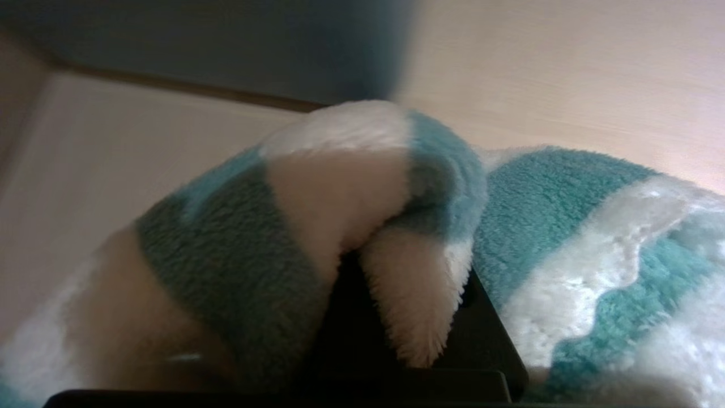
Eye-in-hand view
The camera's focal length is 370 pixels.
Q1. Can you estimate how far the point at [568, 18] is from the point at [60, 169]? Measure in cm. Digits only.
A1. 24

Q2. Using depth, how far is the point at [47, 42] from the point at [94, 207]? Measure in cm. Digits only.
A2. 7

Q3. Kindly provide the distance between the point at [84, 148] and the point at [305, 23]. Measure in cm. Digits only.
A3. 12

